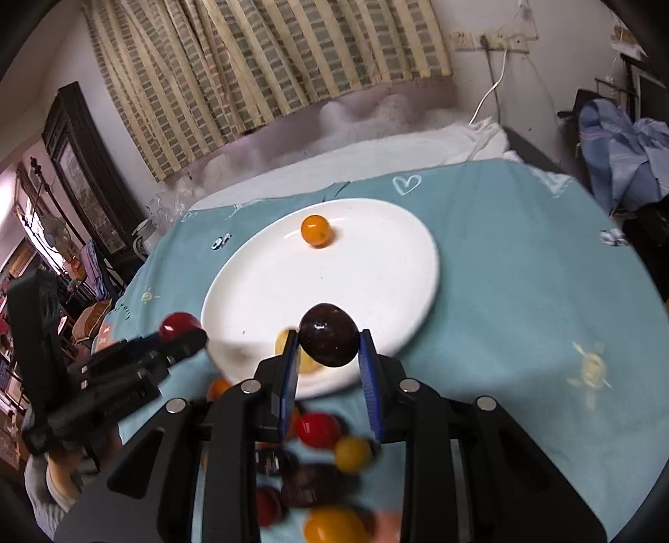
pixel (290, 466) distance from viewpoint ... 14.3 cm
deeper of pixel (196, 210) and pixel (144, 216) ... pixel (144, 216)
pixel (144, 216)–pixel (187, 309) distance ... 156.2 cm
